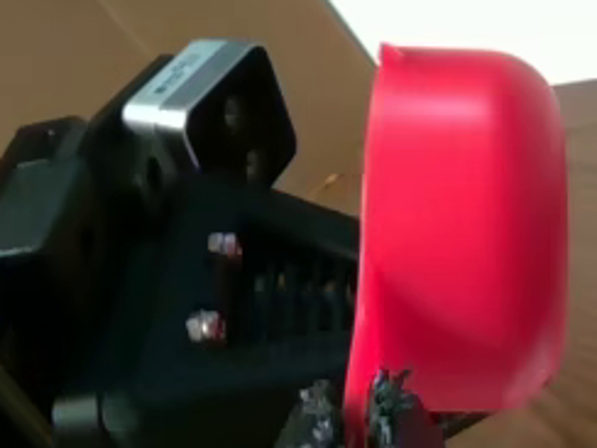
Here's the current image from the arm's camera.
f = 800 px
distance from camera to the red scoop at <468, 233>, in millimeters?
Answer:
104 millimeters.
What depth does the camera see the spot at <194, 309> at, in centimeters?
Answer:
14.8 centimeters.
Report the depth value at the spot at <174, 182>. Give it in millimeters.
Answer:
172 millimeters.
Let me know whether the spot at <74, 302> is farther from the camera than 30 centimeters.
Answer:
No.
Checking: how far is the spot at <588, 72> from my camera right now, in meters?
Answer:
0.737 meters.
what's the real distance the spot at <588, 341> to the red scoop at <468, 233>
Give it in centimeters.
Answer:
39.8 centimeters.
